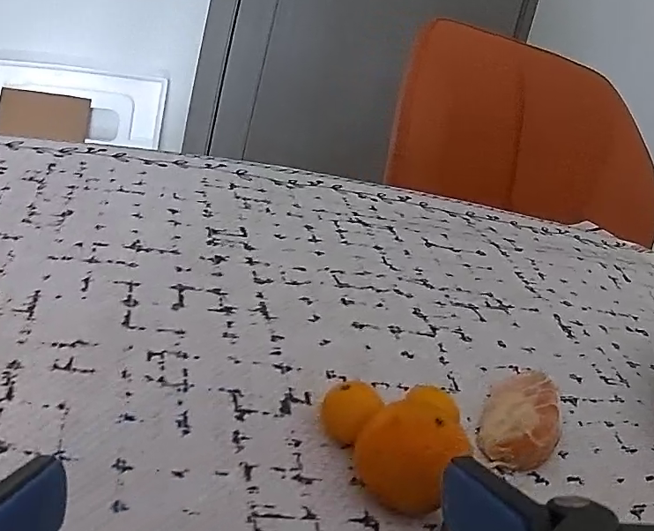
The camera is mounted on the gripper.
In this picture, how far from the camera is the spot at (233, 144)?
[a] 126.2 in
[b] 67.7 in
b
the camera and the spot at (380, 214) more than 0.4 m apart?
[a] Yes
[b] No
a
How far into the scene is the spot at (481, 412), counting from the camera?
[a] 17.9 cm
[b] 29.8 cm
b
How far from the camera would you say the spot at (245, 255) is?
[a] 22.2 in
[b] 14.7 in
b
